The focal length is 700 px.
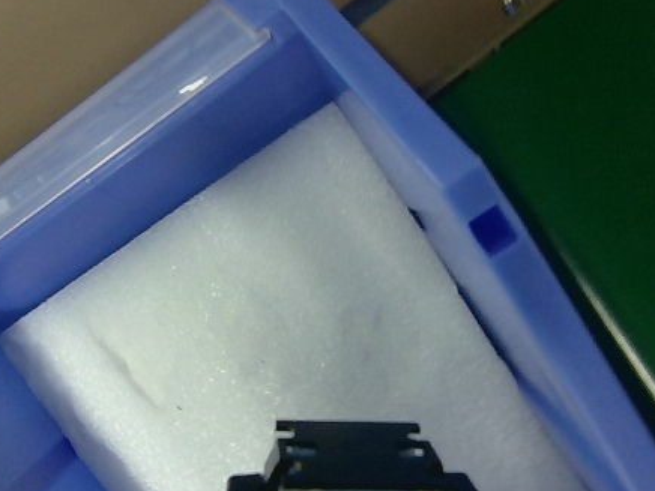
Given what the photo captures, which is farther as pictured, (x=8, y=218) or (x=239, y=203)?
(x=239, y=203)

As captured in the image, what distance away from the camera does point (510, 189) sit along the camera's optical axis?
0.768ft

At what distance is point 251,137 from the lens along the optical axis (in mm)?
265

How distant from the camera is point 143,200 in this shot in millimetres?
261

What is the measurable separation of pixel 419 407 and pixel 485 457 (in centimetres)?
3.4

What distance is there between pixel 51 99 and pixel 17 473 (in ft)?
0.517

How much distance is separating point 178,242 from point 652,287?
174 millimetres

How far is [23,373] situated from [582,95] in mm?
239

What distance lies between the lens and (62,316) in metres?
0.282

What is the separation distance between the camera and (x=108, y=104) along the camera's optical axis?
0.249 metres

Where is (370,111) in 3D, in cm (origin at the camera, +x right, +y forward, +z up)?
(1.2, 19.2, 3.6)

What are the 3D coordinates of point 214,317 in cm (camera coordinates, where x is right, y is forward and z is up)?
(-4.6, 28.1, -2.9)

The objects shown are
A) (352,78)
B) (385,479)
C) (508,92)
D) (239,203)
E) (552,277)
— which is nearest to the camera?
(385,479)

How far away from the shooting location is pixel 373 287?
10.99 inches

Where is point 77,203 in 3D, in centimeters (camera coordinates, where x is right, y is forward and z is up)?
(-8.8, 24.2, 1.5)

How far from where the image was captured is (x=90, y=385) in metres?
0.285

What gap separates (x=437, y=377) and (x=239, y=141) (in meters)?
0.122

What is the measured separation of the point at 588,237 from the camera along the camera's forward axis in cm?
23.5

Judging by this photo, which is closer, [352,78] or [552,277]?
[552,277]

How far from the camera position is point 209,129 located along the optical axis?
0.247 metres

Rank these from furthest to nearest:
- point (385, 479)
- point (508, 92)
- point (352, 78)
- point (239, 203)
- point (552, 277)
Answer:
point (239, 203) → point (508, 92) → point (352, 78) → point (552, 277) → point (385, 479)

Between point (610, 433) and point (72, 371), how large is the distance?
20.7cm

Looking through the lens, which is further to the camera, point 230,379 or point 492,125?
point 230,379
